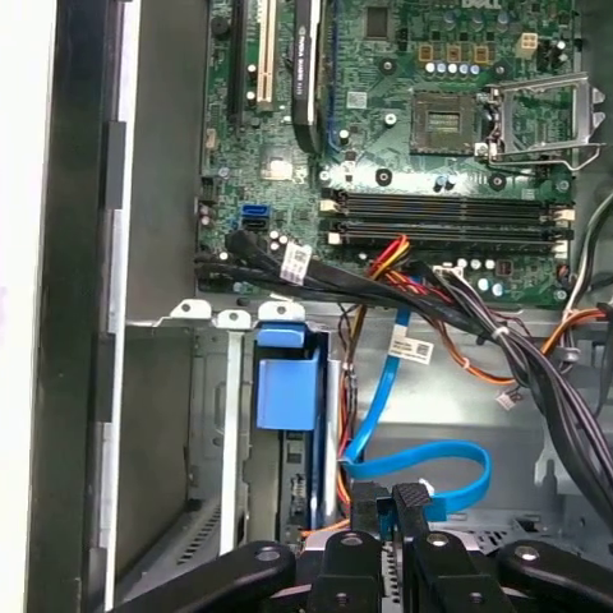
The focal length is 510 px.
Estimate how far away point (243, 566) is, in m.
0.10
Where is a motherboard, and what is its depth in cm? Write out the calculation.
Pixel: (360, 128)
Opposite edges: (204, 146), (555, 153)
Size in the image = √((555 − 204)² + (153 − 146)²) = 351 px
True size ≈ 22.8 cm
Depth = focal length × true size / size in the image = 510 × 22.8 / 351 = 33.1 cm
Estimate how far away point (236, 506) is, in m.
0.19
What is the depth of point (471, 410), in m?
0.35
